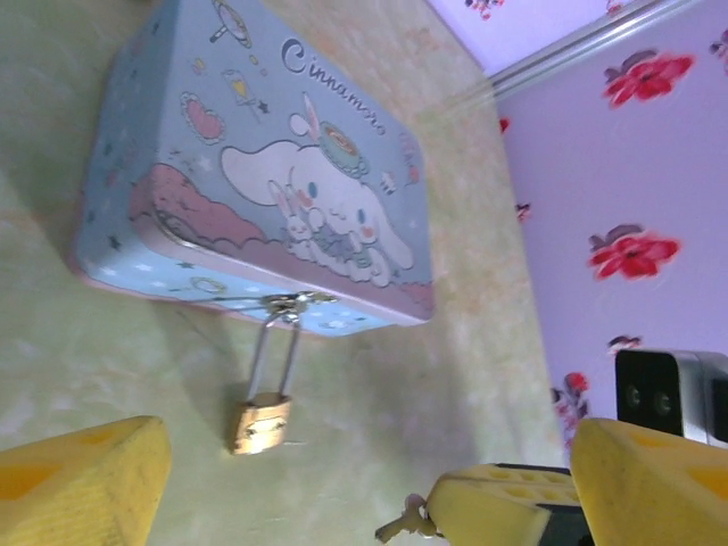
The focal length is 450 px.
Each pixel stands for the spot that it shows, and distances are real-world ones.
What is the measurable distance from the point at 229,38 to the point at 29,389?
157mm

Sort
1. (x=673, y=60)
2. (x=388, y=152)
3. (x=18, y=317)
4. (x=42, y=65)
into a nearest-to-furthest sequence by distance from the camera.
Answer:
(x=18, y=317)
(x=42, y=65)
(x=388, y=152)
(x=673, y=60)

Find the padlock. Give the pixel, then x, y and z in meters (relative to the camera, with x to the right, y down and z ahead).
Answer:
(259, 421), at (-0.051, 0.072, 0.217)

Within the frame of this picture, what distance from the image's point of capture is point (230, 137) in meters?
0.171

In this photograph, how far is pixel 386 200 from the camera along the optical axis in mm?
251

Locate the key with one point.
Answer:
(400, 527)

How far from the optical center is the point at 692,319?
0.604m

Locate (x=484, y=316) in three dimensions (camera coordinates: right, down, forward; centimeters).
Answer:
(13.6, 5.0, 50.8)

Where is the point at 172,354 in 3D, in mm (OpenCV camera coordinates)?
(-90, 39, 210)

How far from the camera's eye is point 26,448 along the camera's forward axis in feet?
0.240

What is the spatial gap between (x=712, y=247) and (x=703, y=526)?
0.695m

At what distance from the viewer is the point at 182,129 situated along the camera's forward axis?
154 mm

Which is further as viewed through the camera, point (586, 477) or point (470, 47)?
point (470, 47)

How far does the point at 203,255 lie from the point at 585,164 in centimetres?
72.5

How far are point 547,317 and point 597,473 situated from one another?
0.682m

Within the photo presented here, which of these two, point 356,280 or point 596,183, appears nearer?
point 356,280

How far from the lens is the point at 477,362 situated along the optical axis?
1.526 feet

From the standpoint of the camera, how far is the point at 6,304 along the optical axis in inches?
6.46

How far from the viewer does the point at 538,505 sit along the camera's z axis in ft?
0.499
